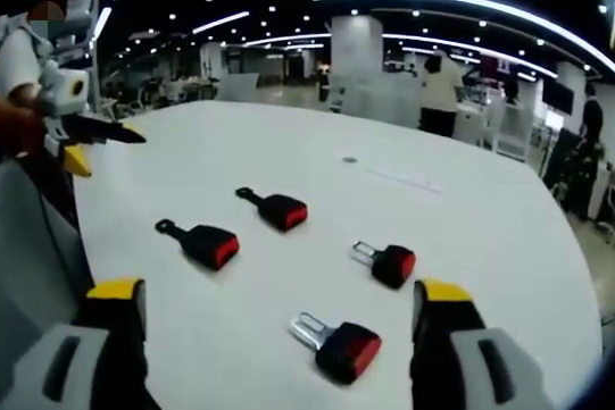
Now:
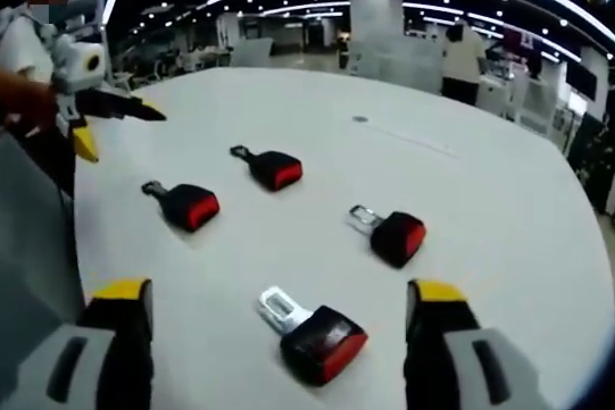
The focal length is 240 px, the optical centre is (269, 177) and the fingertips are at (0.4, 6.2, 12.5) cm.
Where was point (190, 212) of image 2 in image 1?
[216, 253]
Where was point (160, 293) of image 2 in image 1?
[197, 324]
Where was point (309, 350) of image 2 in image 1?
[339, 356]
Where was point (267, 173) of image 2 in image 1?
[277, 215]
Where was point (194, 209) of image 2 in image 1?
[219, 250]
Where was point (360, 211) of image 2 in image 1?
[362, 246]
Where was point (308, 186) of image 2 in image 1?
[313, 226]
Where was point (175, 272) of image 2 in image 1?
[207, 304]
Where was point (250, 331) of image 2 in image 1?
[284, 349]
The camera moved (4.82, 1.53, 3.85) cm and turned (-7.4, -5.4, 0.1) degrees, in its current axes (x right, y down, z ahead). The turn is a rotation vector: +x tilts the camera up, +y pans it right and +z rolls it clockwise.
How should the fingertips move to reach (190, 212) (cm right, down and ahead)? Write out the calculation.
Match in image 1: (216, 253)
Lens distortion: small
Corrected for the turn = (216, 253) rotated by (7.4, 5.4, -0.1) degrees = (241, 219)
Parallax in x = 241 - 190 = 51 px
Pixels from centre = 241 - 269 = -28 px
Depth = (focal length * move right - pixels from centre * move ahead) / parallax = (240 * 4.82 - (-28) * 3.85) / 51 = (1156.8 - (-107.8)) / 51 = 1264.6 / 51 = 24.8 cm
Right of the camera: about -8.6 cm
Down from the camera: about 3.8 cm
Offset = (right, down, depth) - fingertips = (-8.6, 3.8, 24.8) - (0.4, 6.2, 12.5) = (-9.0, -2.4, 12.3) cm
Would the fingertips close on that exact spot? no
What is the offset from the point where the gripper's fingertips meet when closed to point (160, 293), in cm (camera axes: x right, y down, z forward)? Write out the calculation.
Match in image 1: (197, 324)
Lens distortion: too large to triangulate
Depth: about 19.1 cm
Right of the camera: about -10.3 cm
Down from the camera: about 11.0 cm
Offset = (right, down, depth) - fingertips = (-10.3, 11.0, 19.1) - (0.4, 6.2, 12.5) = (-10.7, 4.8, 6.6) cm
Would the fingertips close on that exact spot? no
